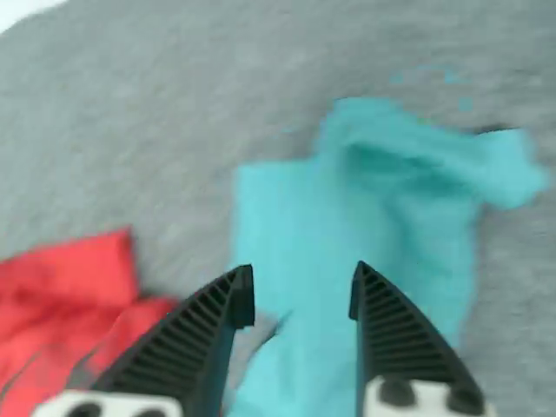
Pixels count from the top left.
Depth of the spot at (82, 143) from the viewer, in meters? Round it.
0.34
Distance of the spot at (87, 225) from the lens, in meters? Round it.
0.33
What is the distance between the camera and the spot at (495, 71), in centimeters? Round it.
31
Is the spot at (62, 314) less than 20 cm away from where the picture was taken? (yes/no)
no
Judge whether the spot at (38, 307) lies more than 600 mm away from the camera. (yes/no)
no
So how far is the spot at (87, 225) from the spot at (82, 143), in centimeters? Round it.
7
